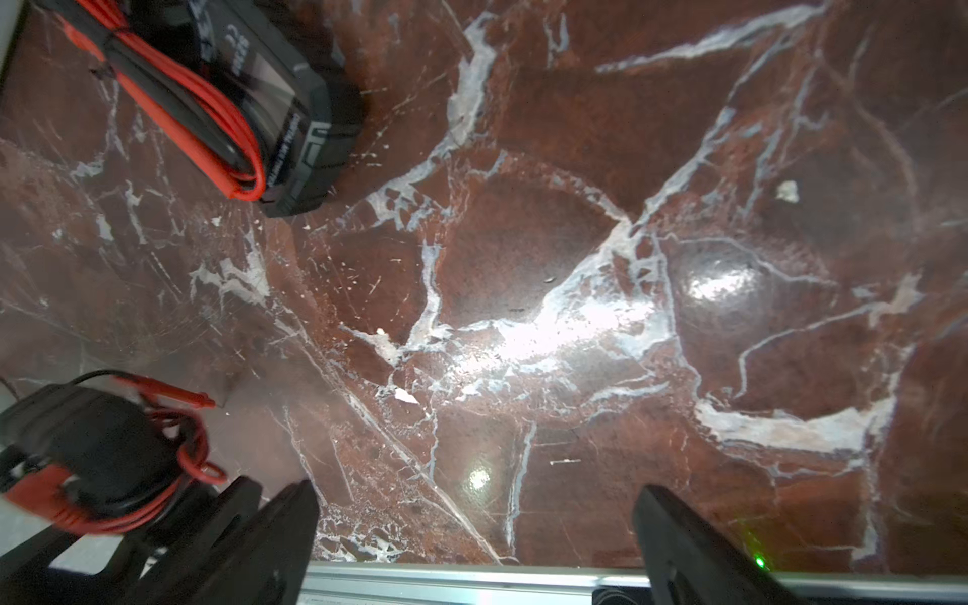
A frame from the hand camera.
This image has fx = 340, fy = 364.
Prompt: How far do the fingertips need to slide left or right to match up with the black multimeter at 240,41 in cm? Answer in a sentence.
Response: It's 8.5 cm left.

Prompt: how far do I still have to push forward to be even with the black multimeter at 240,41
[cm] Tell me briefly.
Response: Still 8.6 cm.

